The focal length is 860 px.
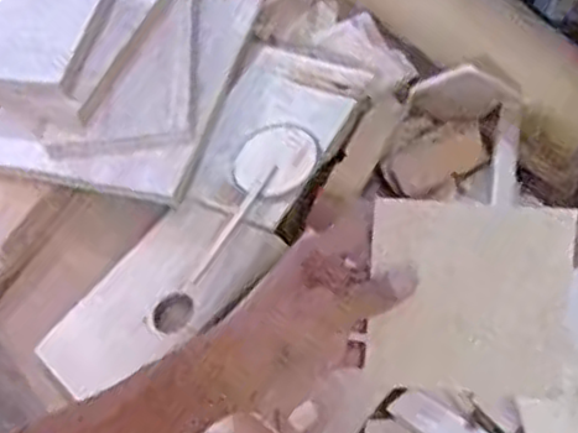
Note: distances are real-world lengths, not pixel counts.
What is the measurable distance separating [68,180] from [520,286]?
16.39 inches

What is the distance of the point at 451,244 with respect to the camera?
516 mm

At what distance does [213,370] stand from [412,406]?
23.6cm

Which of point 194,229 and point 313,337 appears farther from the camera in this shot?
point 194,229

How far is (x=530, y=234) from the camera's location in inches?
20.02

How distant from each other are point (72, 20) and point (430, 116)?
337 millimetres

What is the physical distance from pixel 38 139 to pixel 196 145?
13.9cm

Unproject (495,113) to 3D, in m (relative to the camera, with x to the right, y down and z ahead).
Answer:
(0.182, -0.091, 0.752)

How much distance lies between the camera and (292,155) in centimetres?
71.9

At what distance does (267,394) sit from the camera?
49.2 centimetres

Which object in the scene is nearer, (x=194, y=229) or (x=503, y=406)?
(x=503, y=406)

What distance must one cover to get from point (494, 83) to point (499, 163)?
0.08 m

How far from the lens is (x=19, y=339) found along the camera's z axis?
2.439 feet

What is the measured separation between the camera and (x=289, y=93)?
75.9 centimetres

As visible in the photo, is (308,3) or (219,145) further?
(308,3)

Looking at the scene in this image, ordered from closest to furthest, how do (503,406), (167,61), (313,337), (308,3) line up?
(313,337) < (503,406) < (167,61) < (308,3)

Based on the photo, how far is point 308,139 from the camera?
2.369 feet

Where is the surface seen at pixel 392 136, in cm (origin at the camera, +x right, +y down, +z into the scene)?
(9.4, -7.2, 77.2)

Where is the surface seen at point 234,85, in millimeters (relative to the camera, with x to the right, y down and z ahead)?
(-50, -120, 786)

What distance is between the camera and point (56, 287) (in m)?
0.76

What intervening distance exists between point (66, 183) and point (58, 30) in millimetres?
141

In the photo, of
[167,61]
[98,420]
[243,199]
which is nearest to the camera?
[98,420]

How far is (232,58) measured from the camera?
80.9 centimetres
